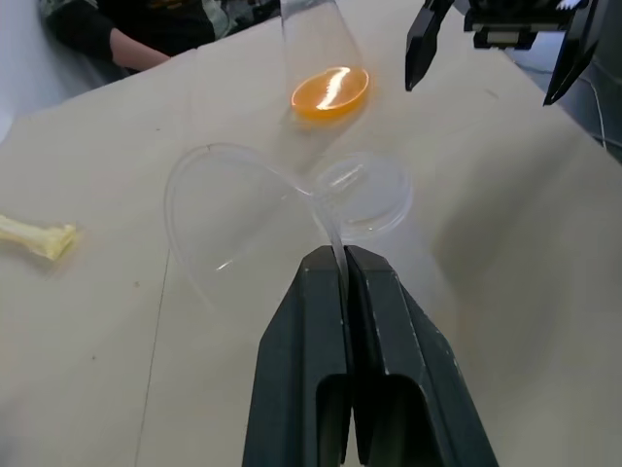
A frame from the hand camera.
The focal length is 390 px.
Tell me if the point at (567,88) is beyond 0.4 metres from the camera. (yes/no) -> no
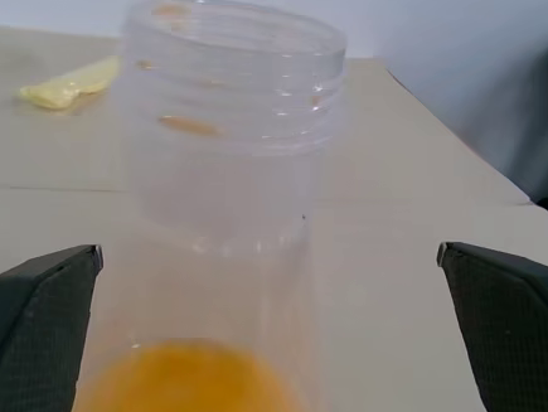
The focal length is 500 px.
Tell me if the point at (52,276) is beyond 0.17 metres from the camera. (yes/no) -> no
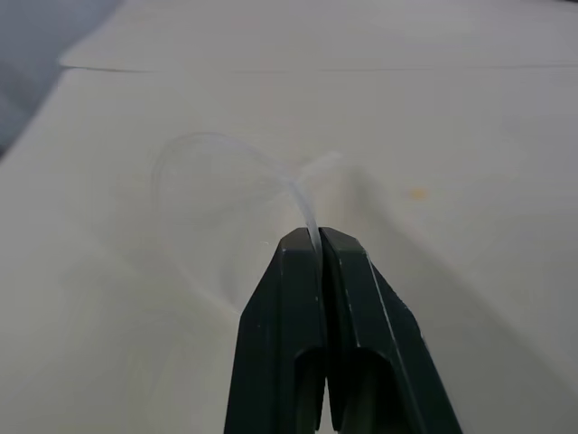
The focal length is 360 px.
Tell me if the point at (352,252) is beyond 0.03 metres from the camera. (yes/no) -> yes
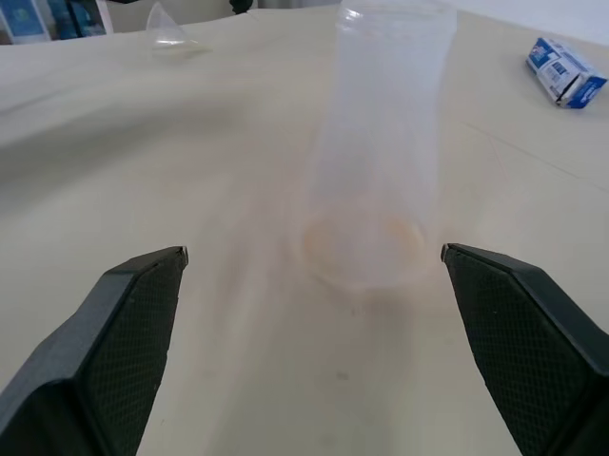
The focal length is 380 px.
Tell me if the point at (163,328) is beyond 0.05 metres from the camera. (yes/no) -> yes
